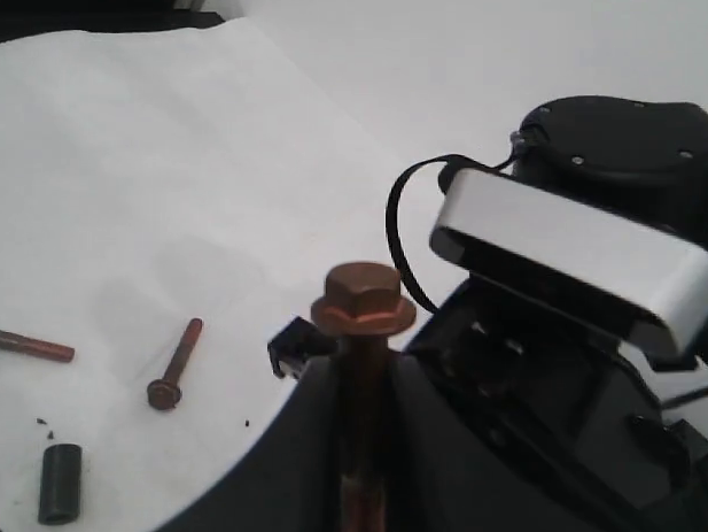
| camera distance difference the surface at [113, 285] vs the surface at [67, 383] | 59 mm |
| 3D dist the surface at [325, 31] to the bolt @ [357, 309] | 719 mm |
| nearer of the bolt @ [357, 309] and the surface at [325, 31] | The bolt @ [357, 309] |
